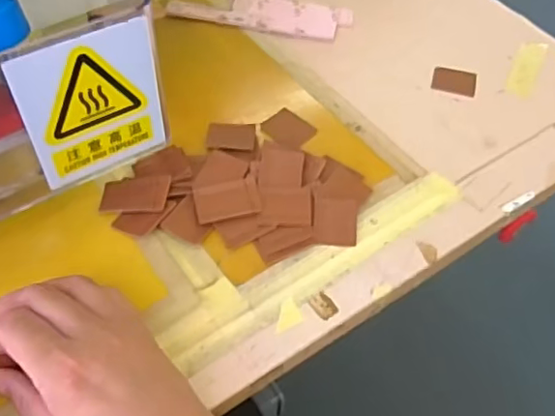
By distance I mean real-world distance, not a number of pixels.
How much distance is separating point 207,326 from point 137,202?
0.11m

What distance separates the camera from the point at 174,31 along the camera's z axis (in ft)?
1.79

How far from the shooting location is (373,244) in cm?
42.8

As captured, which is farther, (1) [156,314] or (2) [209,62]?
(2) [209,62]

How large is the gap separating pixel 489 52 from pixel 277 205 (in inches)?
11.27

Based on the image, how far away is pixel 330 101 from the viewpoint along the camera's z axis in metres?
0.52

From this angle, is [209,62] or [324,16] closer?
[209,62]

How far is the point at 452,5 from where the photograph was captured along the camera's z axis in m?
0.60

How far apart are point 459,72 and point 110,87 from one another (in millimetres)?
346

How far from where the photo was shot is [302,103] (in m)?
0.51

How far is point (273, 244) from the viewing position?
0.42m

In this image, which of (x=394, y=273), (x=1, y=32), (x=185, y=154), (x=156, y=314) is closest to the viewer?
(x=1, y=32)

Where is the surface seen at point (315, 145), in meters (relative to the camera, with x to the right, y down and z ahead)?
(0.031, -0.051, 0.475)

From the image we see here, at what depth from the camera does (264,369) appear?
0.37 meters

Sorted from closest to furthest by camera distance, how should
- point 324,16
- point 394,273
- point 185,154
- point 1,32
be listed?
point 1,32
point 394,273
point 185,154
point 324,16

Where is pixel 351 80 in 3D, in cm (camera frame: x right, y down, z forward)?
(6.8, -11.7, 53.7)

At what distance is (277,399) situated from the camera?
0.65 m

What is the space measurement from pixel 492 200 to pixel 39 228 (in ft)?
1.12

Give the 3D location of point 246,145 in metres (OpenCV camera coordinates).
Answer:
(-0.025, -0.050, 0.471)

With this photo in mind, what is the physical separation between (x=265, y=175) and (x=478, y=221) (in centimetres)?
16.6

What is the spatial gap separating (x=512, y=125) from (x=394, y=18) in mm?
165

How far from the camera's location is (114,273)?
394mm
